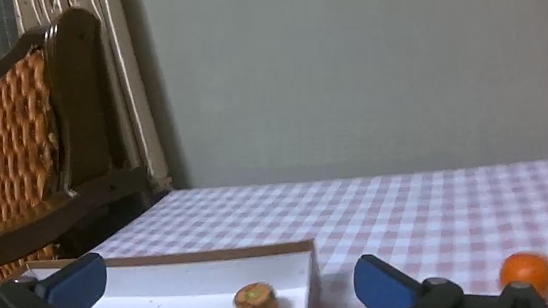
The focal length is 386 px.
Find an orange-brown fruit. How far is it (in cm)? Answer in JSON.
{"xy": [255, 300], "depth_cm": 27.5}
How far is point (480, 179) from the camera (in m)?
0.404
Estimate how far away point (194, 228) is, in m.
0.521
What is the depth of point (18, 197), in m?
0.695
